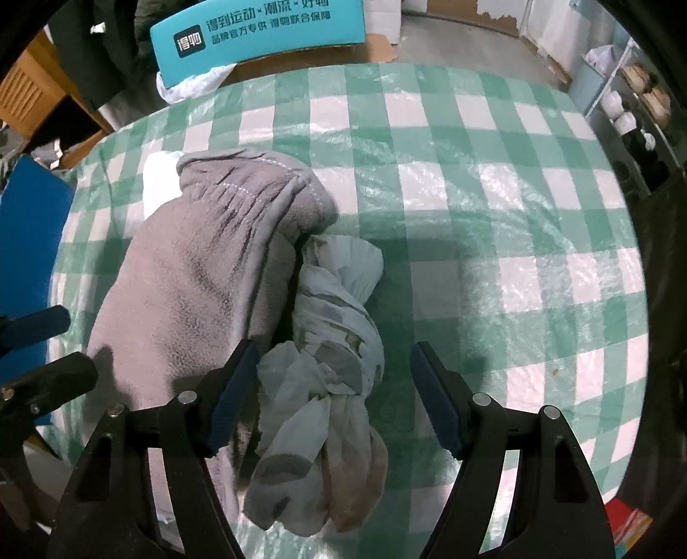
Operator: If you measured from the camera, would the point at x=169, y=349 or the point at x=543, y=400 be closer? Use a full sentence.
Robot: For the point at x=169, y=349 versus the point at x=543, y=400, closer to the camera is the point at x=169, y=349.
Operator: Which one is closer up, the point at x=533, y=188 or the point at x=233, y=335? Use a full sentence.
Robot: In the comparison between the point at x=533, y=188 and the point at x=233, y=335, the closer to the camera is the point at x=233, y=335.
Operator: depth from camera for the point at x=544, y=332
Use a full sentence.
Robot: The point at x=544, y=332 has a depth from the camera of 127 mm.
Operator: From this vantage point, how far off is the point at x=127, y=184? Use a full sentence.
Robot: From where the picture was taken, the point at x=127, y=184 is about 193 mm away.
